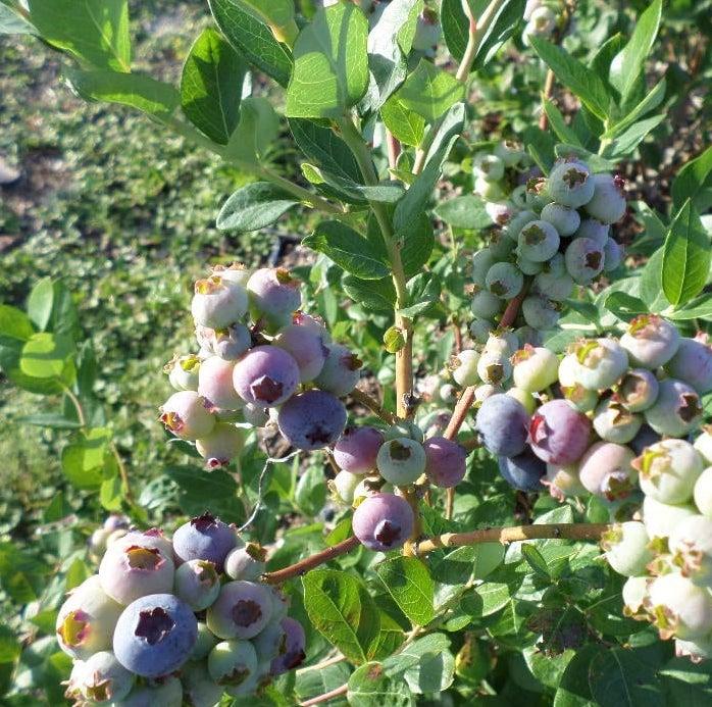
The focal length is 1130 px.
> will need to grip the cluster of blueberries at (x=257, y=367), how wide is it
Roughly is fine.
Approximately 0.04 metres.
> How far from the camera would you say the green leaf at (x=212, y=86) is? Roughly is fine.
Approximately 0.26 metres.
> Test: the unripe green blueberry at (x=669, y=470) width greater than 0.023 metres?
No.
